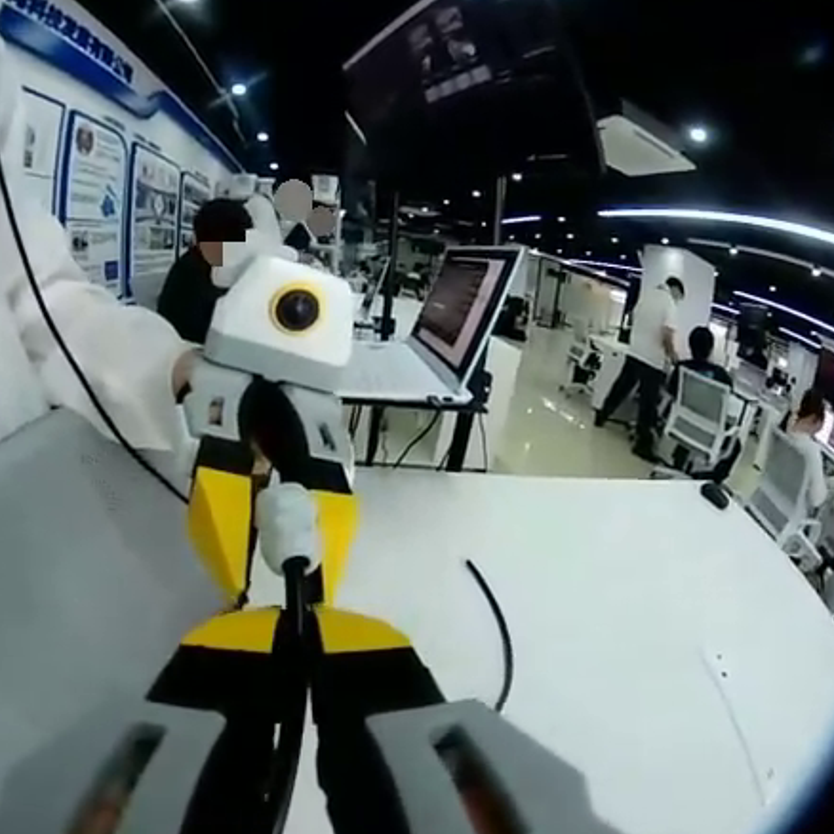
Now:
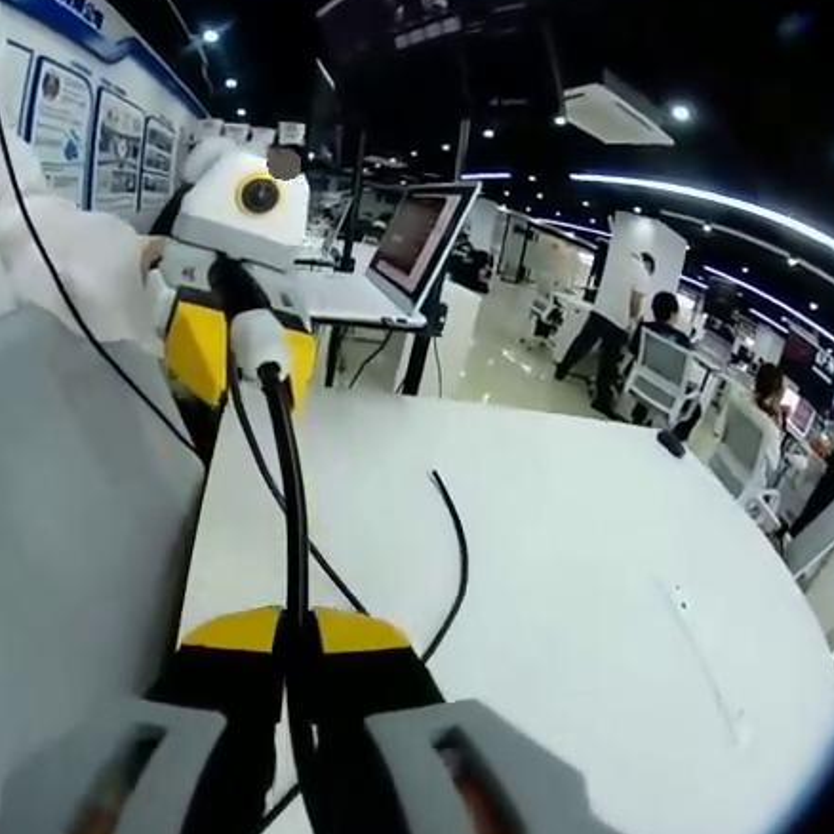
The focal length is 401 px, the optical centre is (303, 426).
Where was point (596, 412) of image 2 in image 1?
[638, 459]
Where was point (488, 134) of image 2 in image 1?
[516, 177]
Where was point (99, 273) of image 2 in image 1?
[130, 379]
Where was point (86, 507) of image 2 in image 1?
[124, 615]
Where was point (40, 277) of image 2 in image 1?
[68, 377]
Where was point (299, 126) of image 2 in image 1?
[332, 179]
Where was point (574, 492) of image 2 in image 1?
[619, 565]
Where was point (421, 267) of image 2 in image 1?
[466, 339]
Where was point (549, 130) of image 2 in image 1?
[581, 174]
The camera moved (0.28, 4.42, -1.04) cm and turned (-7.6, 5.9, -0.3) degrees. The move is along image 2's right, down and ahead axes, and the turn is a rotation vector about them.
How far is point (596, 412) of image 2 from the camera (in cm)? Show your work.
Same point in image 1: (638, 459)
Lens distortion: too large to triangulate
Depth ≈ 270.8 cm
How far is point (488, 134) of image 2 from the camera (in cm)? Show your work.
Same point in image 1: (516, 177)
Lens distortion: too large to triangulate
Depth ≈ 369.7 cm
